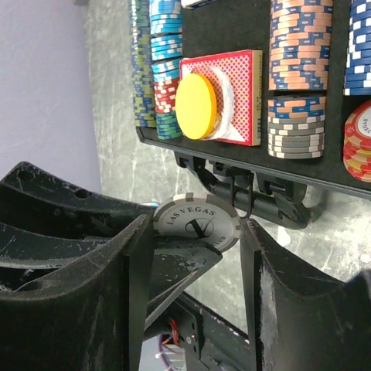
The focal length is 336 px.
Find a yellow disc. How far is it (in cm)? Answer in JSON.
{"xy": [195, 105], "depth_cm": 25.7}
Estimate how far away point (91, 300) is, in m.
0.07
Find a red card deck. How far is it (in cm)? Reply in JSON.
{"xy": [242, 85], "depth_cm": 23.4}
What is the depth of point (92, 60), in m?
0.64
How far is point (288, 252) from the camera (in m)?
0.10
